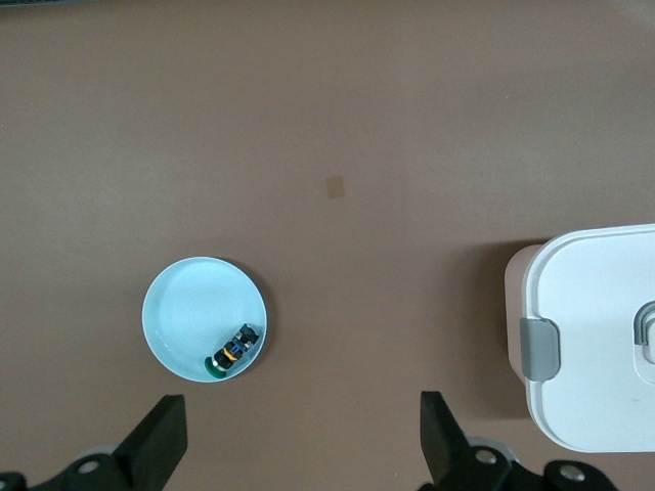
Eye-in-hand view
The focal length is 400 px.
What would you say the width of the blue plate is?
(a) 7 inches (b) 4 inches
(a)
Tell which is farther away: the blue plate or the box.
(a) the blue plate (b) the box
(a)
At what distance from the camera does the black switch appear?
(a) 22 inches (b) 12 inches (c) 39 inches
(a)
